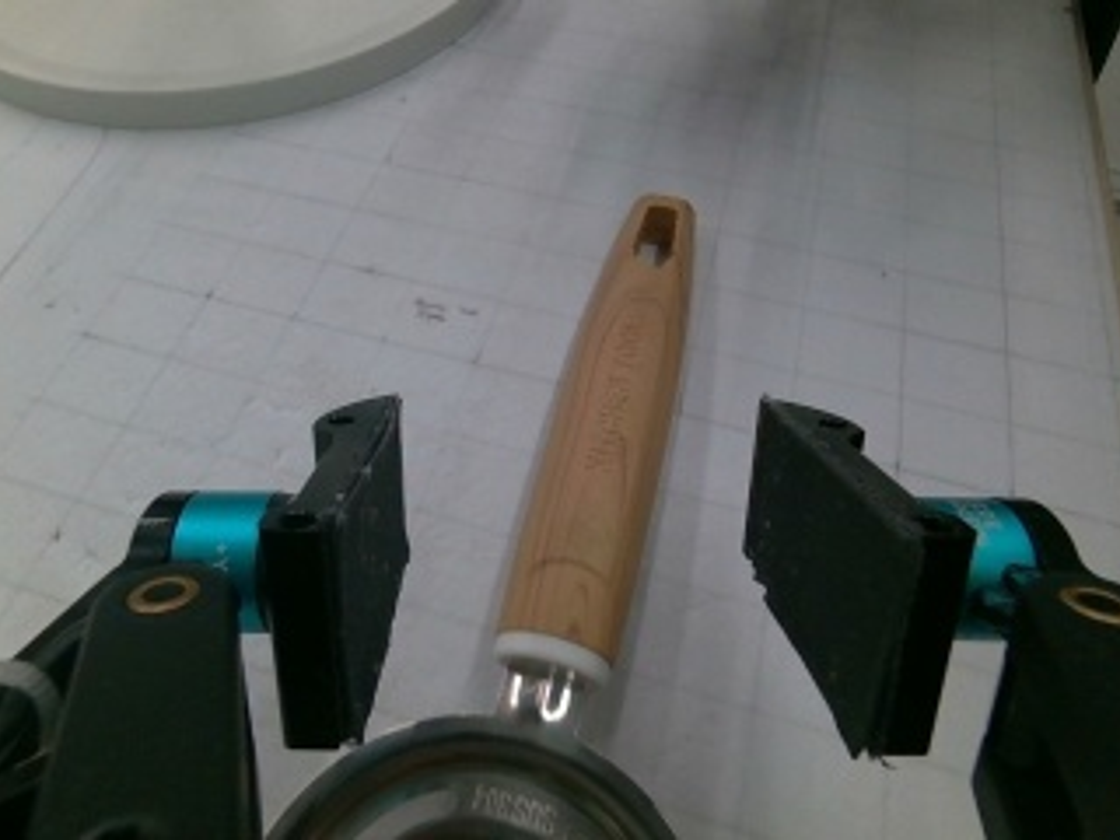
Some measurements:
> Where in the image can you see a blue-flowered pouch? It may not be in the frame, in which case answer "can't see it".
can't see it
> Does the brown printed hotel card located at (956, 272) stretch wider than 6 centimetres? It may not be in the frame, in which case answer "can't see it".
can't see it
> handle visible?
yes
